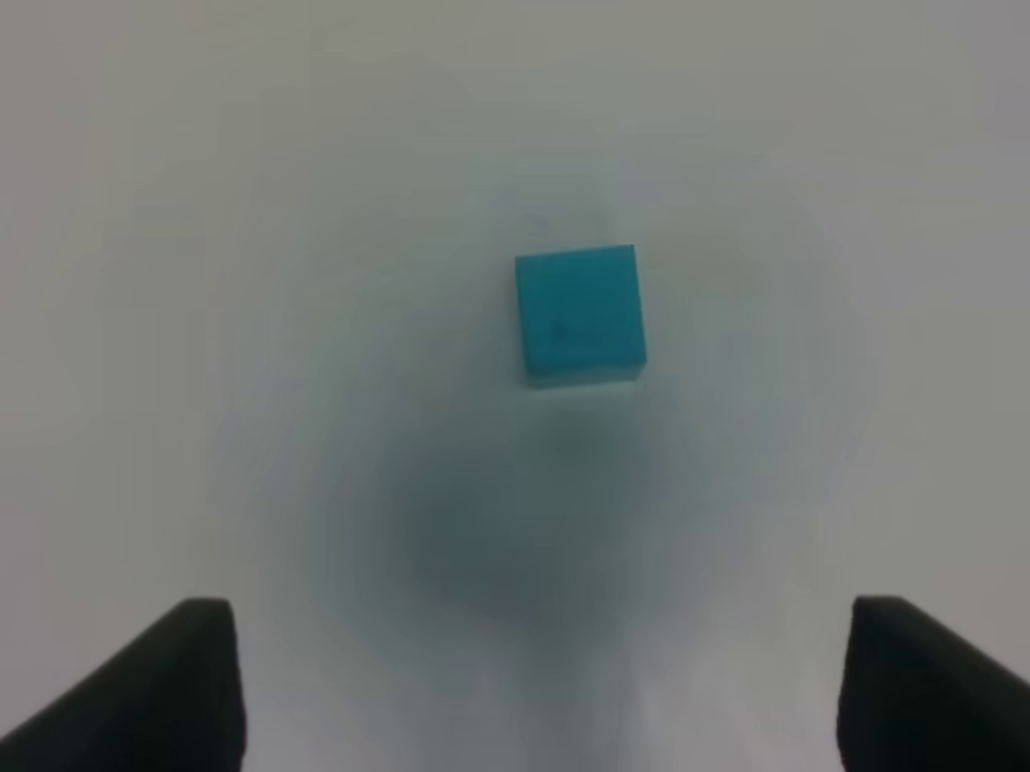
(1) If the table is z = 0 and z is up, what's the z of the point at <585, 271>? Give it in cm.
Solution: approximately 2.5cm
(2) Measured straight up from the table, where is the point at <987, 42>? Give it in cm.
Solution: approximately 0.0cm
